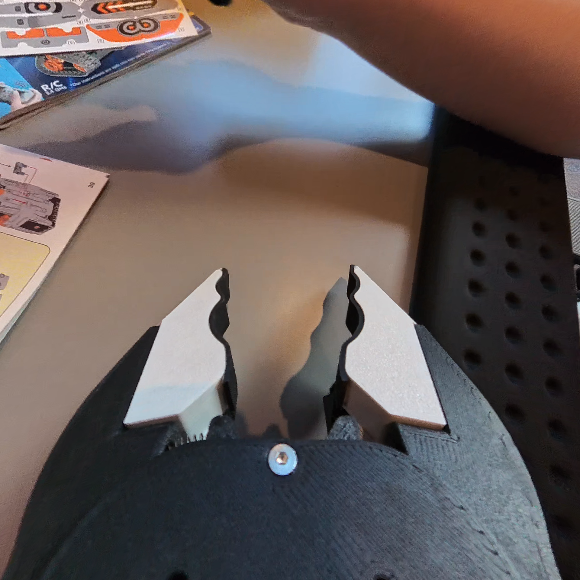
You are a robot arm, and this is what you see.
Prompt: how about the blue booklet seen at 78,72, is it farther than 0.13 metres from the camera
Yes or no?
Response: yes

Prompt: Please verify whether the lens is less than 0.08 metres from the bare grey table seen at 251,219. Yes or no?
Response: no

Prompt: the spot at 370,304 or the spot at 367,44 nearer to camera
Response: the spot at 370,304

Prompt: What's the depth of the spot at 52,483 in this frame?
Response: 0.050 metres

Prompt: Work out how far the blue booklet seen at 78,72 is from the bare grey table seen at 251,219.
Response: 0.179 metres

